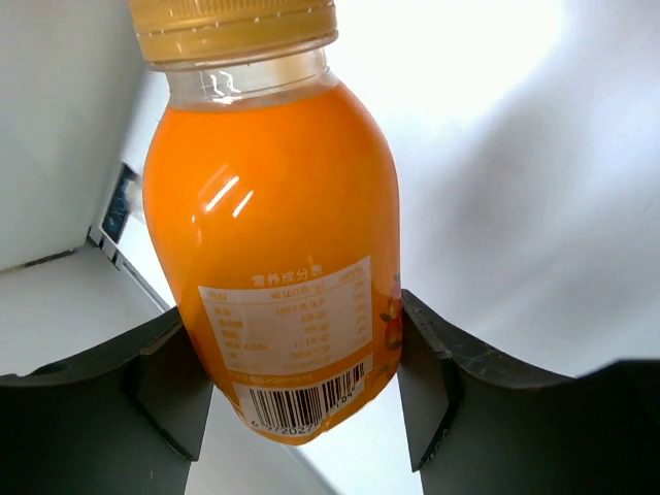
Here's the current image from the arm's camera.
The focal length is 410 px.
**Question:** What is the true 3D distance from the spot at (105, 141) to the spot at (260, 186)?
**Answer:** approximately 45.7 cm

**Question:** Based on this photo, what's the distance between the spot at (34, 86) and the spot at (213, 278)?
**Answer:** approximately 38.0 cm

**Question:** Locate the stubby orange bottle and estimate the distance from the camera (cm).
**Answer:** (268, 205), 7.8 cm

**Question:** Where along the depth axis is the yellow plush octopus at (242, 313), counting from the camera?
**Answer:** can't see any yellow plush octopus

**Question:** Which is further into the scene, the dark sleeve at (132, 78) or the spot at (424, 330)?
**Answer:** not in the image

